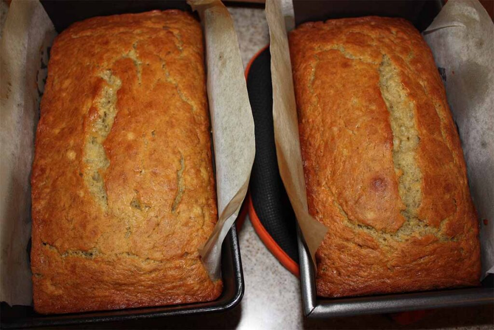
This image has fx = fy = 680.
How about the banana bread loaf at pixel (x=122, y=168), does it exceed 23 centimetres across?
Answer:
No.
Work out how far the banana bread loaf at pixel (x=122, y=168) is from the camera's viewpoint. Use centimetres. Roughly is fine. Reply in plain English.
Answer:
The banana bread loaf at pixel (x=122, y=168) sits about 44 centimetres away.
